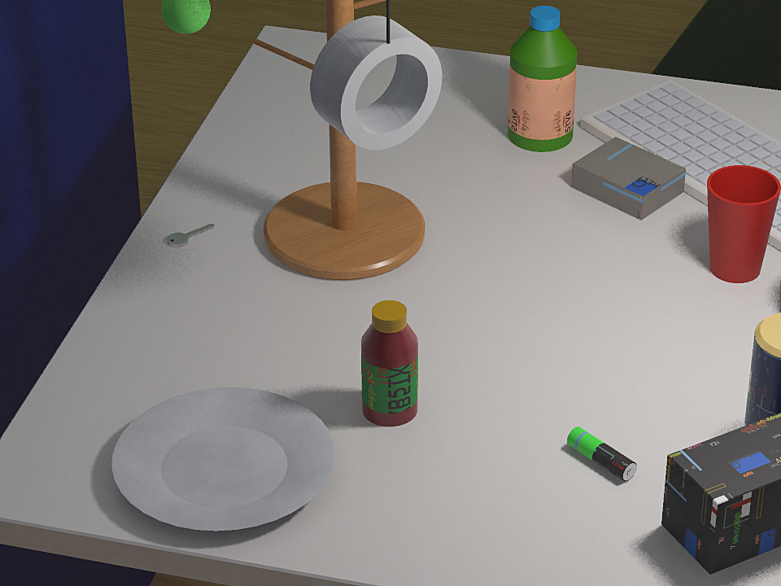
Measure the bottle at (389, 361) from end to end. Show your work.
Physical size: about 11.4 cm
Edges: (389, 300), (389, 426)
Apparent size = 426 - 300 = 126 px
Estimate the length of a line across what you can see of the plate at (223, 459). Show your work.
Physical size: about 18.7 cm
Edges: (112, 459), (333, 459)
Apparent size = 333 - 112 = 221 px
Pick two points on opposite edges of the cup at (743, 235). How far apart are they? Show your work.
Physical size: about 11.1 cm
Edges: (743, 165), (743, 282)
Apparent size = 282 - 165 = 117 px
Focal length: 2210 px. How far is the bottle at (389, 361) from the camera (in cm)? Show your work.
Depth = focal length * physical size / apparent size = 2210 * 11.4 / 126 = 200.0 cm
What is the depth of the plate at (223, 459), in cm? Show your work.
Depth = focal length * physical size / apparent size = 2210 * 18.7 / 221 = 187.0 cm
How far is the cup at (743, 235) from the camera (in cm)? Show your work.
Depth = focal length * physical size / apparent size = 2210 * 11.1 / 117 = 209.7 cm
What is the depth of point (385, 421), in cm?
192.9
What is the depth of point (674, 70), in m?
3.204
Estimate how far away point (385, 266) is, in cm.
211.3
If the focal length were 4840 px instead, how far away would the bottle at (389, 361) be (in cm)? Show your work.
Depth = focal length * physical size / apparent size = 4840 * 11.4 / 126 = 437.9 cm
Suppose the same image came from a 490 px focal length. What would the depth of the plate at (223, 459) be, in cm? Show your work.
Depth = focal length * physical size / apparent size = 490 * 18.7 / 221 = 41.5 cm
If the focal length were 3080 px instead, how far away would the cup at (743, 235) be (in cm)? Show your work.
Depth = focal length * physical size / apparent size = 3080 * 11.1 / 117 = 292.2 cm
